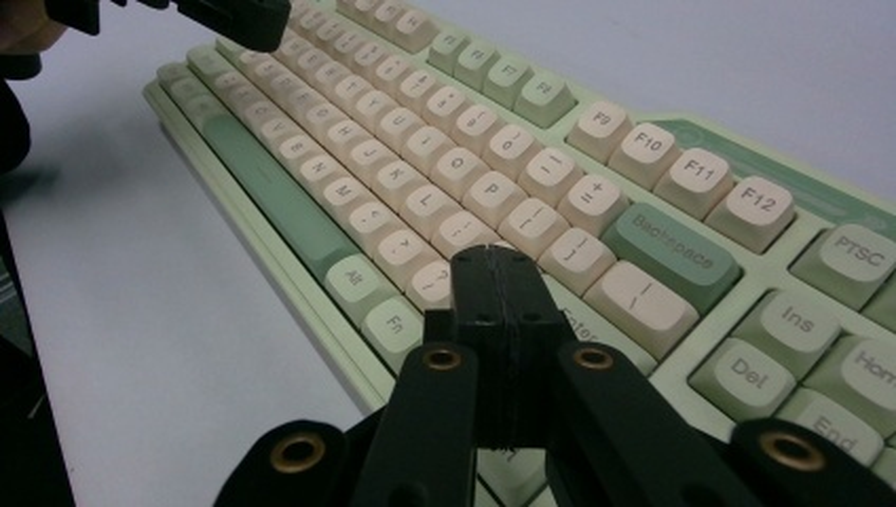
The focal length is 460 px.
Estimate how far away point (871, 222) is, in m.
0.13
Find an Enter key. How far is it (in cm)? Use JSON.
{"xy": [590, 330], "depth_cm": 12.7}
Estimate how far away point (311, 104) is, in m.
0.21
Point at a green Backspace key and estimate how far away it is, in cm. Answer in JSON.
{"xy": [670, 254], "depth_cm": 13.2}
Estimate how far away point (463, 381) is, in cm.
6.6
